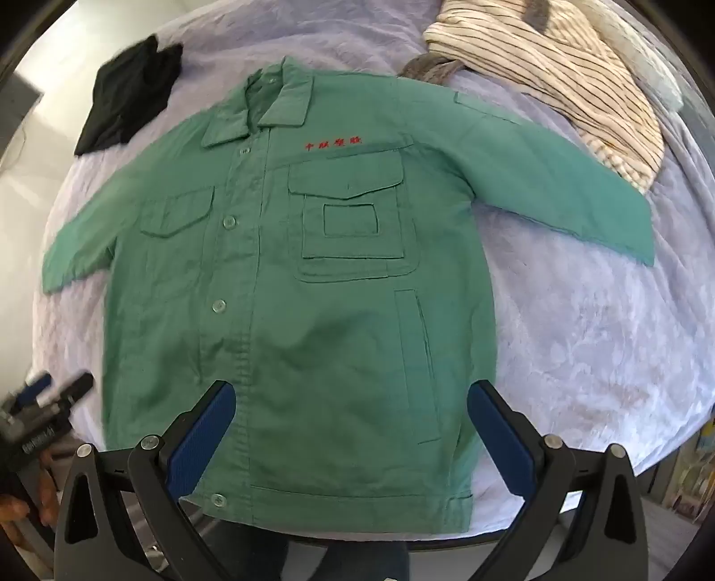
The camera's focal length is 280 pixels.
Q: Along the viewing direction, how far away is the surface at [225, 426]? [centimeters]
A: It's 9.2 cm away.
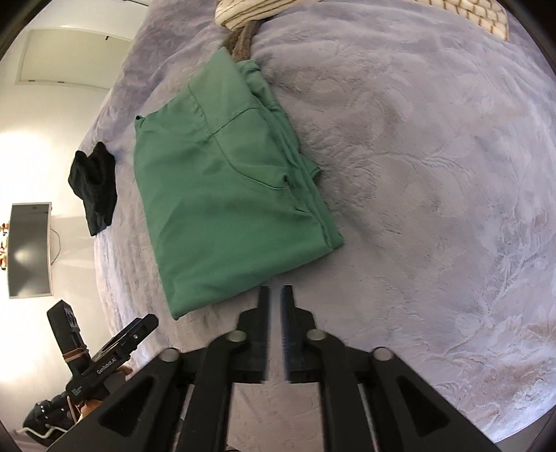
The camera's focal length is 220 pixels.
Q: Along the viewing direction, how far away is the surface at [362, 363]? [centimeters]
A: It's 6.2 cm away.
